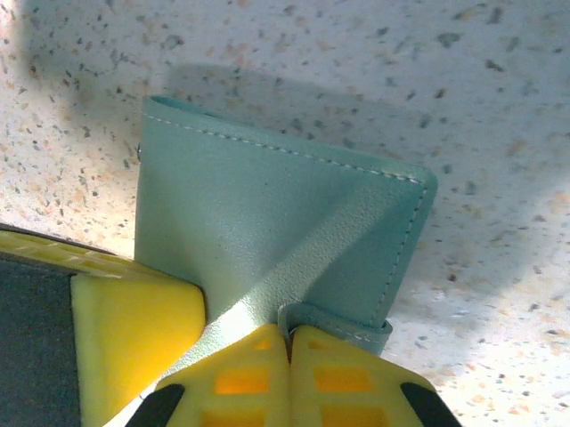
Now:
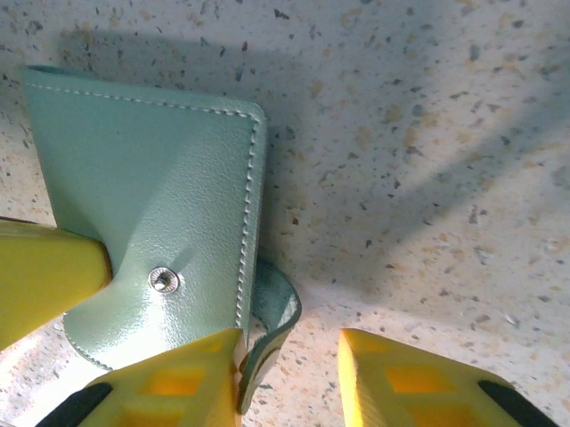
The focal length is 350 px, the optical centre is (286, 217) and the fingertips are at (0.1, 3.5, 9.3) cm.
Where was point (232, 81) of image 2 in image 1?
[415, 127]
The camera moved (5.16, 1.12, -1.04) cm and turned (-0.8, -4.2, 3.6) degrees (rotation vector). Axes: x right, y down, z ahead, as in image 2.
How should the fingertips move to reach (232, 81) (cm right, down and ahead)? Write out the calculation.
Match in image 1: (415, 127)
Lens distortion: small
With the camera's turn undone = (415, 127) rotated by (0.8, 4.2, -3.6) degrees = (439, 110)
Shift in x = 439 - 232 = 207 px
Pixels from centre = 439 - 286 = 153 px
Depth = (focal length * move right - pixels from centre * move ahead) / shift = (350 * 5.16 - 153 * (-1.04)) / 207 = (1806 - (-159.12)) / 207 = 1965.12 / 207 = 9.5 cm
Right of the camera = (x - centre x) * depth / focal length = (232 - 286) * 9.5 / 350 = -1.5 cm
Down from the camera = (y - centre y) * depth / focal length = (81 - 217) * 9.5 / 350 = -3.7 cm
From the fingertips = (right, down, depth) - fingertips = (-1.5, -3.7, 9.5) - (0.1, 3.5, 9.3) = (-1.6, -7.2, 0.2) cm
Would closing now pinch that exact spot? no
